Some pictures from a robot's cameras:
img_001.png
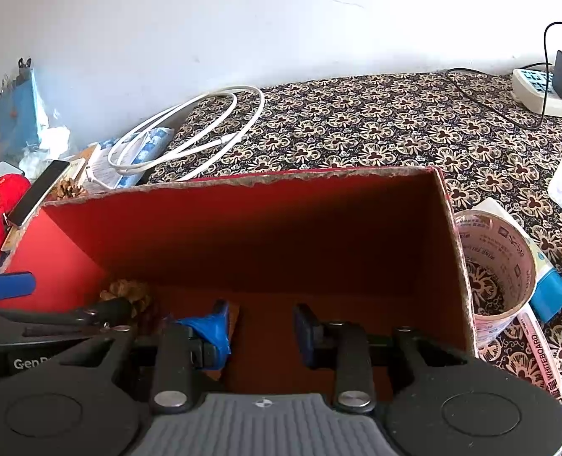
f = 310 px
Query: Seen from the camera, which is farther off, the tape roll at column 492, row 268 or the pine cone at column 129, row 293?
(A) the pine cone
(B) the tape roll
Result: A
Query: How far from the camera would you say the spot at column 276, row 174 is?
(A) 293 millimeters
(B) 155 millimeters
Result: B
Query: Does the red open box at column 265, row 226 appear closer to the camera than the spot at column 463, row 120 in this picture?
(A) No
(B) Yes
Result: B
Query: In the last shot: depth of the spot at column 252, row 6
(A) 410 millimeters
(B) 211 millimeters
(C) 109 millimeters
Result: A
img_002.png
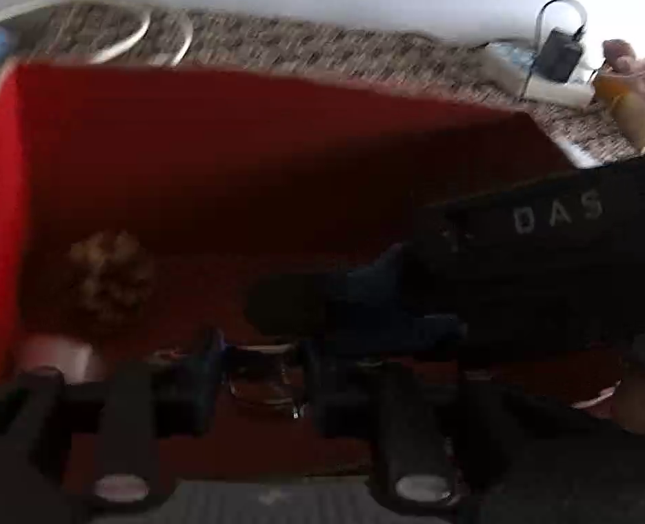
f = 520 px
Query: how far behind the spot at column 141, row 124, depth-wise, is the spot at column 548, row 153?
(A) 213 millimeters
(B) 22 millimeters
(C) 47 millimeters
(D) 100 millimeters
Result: C
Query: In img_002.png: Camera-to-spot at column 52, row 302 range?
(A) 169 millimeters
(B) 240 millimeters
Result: B
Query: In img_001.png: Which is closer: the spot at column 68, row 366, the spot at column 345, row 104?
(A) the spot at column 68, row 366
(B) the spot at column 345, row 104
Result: A
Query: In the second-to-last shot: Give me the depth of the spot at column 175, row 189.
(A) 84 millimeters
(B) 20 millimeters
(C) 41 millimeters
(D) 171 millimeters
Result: D
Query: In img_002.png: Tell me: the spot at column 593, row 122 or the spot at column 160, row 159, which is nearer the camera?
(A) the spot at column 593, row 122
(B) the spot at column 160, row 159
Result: B
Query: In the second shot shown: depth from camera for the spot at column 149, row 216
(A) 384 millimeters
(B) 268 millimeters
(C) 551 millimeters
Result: B
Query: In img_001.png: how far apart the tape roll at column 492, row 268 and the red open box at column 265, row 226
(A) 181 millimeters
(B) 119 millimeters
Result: A
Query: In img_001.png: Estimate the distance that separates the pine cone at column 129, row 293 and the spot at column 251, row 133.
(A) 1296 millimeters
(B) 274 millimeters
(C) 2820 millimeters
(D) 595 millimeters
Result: B
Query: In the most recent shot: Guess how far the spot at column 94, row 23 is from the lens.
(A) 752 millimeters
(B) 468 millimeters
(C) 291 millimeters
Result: B
